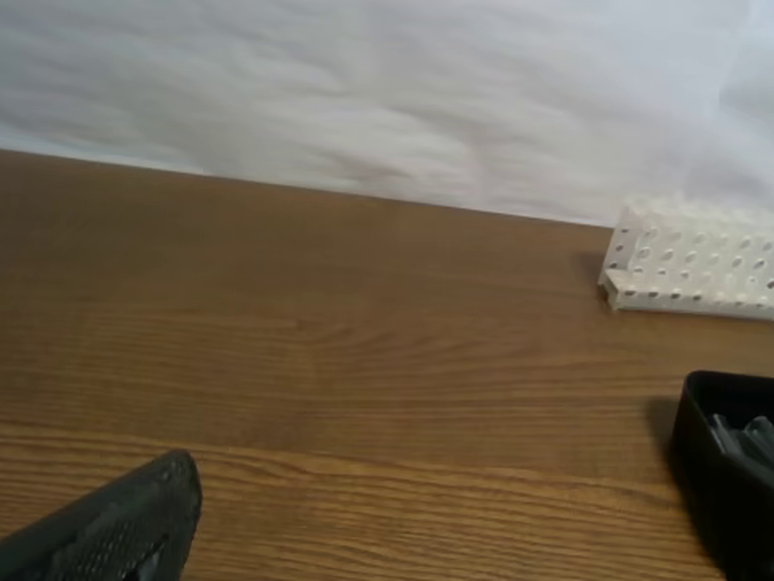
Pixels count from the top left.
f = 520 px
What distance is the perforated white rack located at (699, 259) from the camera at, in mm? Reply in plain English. Somewhere near 462 mm.
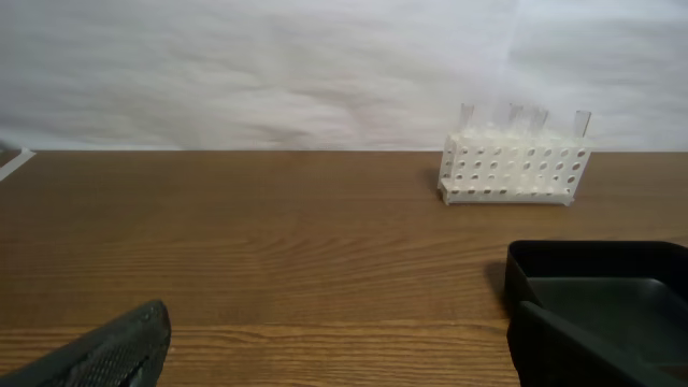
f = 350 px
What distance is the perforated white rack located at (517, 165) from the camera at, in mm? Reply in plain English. Somewhere near 461 mm.
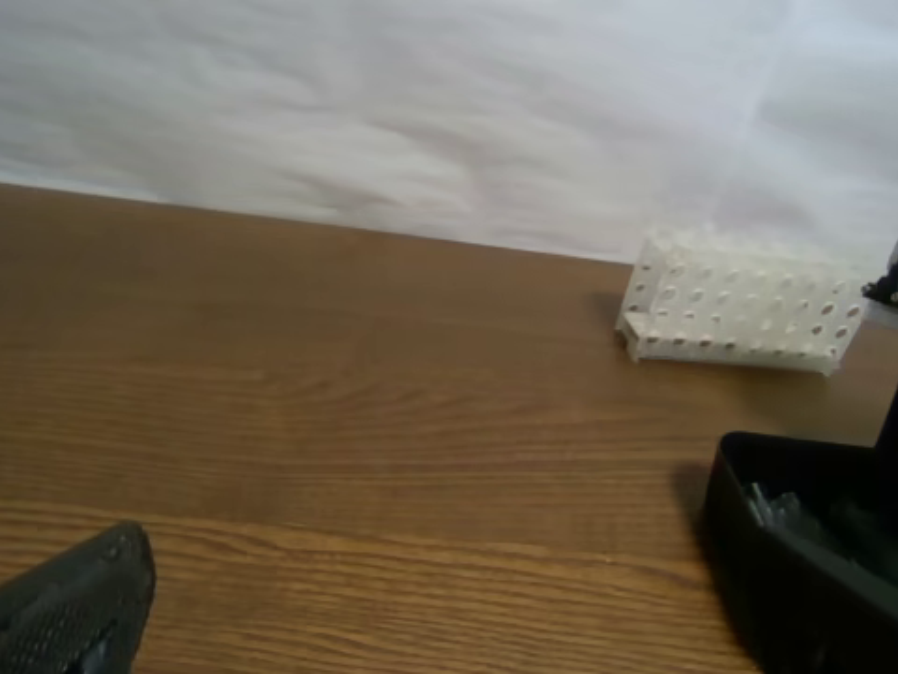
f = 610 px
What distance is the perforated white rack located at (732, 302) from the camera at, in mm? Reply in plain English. Somewhere near 463 mm.
